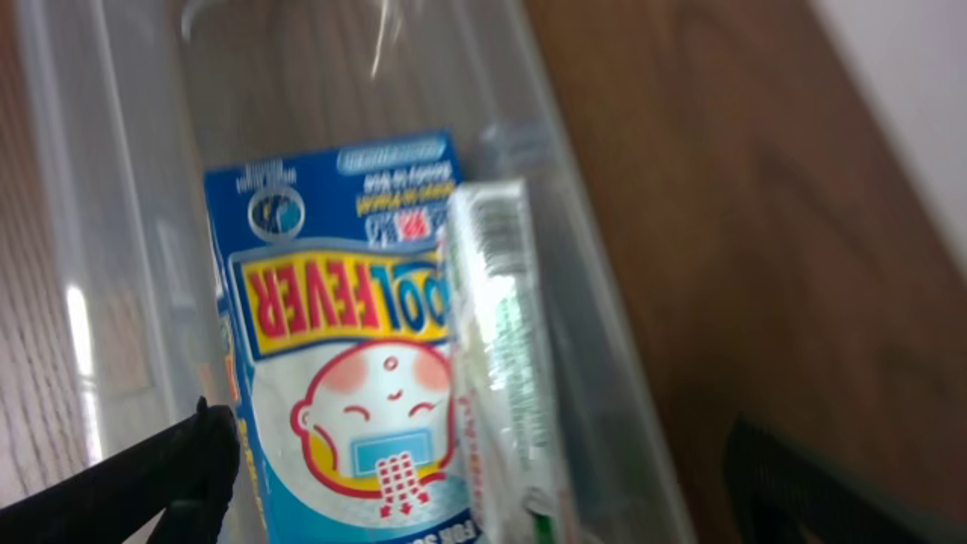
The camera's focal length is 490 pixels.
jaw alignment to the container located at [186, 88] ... 13 centimeters left and 5 centimeters up.
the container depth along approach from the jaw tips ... 16 centimeters.
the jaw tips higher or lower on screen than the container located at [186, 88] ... Lower.
